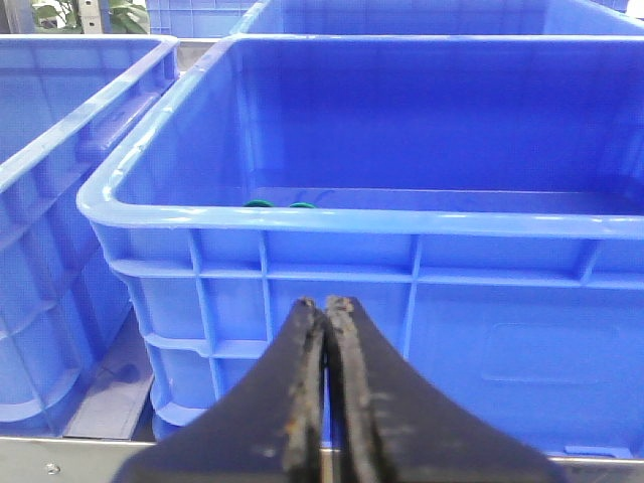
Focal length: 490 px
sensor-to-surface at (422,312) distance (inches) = 8.8
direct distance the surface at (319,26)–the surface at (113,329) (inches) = 21.9
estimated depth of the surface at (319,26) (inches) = 29.1
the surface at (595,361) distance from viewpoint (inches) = 9.4
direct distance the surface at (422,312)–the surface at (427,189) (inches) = 12.6
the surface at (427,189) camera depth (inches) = 20.8
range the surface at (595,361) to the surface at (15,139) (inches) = 20.4
